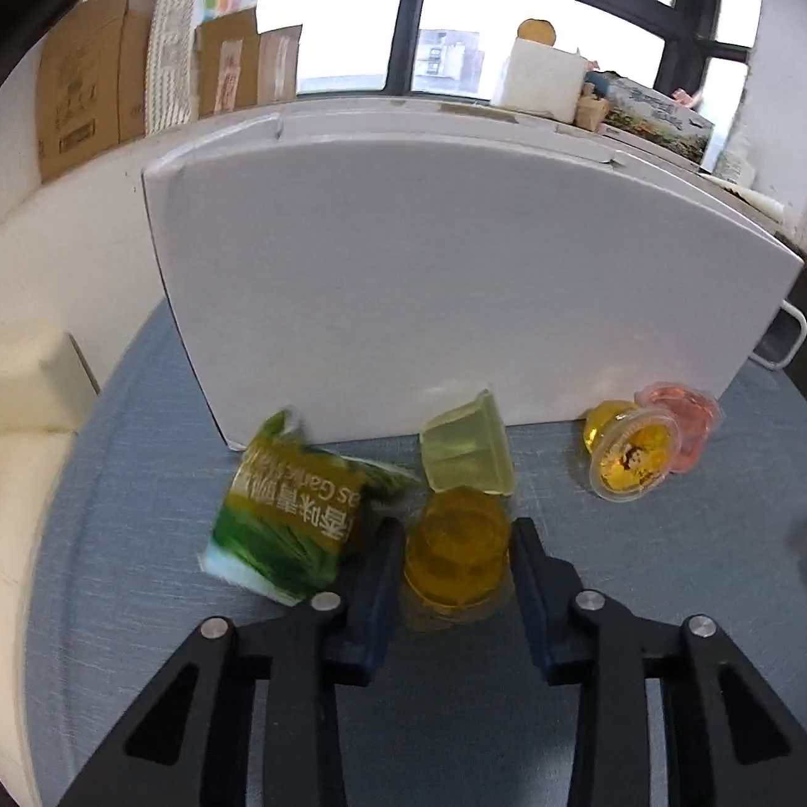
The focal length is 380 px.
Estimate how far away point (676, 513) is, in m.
0.159
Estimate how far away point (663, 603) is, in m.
0.129
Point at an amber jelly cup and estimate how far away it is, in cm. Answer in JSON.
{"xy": [457, 555], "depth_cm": 10.8}
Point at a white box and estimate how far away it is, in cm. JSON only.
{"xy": [465, 279], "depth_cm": 11.1}
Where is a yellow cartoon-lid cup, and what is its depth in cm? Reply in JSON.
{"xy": [633, 459], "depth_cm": 15.0}
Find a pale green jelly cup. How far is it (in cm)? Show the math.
Pixel: (465, 453)
Edges: (421, 458), (508, 441)
Span in pixels = sqrt((508 - 421)**2 + (458 - 441)**2) = 89 px
Real span ~ 3.2 cm
Depth = focal length * real span / span in pixels = 380 * 3.2 / 89 = 13.7 cm
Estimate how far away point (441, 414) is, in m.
0.155
